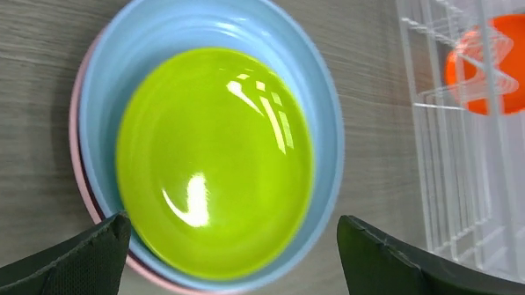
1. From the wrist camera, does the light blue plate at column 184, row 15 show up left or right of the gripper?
left
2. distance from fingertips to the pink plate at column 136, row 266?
7.0 cm
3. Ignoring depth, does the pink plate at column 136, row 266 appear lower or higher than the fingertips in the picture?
lower
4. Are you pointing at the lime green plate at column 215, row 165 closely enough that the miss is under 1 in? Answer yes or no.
no
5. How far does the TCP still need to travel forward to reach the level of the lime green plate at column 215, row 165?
8.0 cm
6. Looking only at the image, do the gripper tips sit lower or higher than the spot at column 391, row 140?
lower
